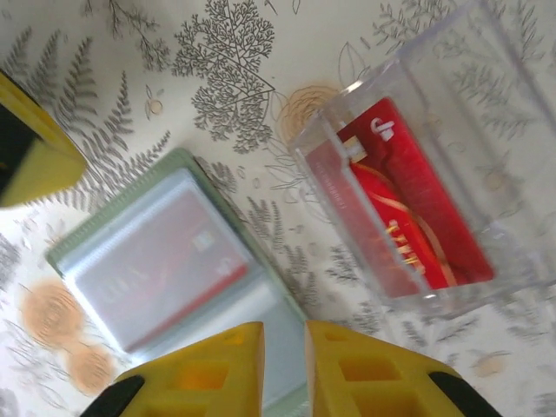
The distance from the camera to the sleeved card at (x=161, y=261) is 182 mm.
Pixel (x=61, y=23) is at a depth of 195 mm.
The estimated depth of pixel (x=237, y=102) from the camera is 187 mm.
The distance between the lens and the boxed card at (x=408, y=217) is 149 mm.
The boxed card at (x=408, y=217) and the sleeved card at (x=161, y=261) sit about 127 mm from each other.
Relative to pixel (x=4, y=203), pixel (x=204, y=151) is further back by 51 mm.
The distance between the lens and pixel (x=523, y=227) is 176 mm.
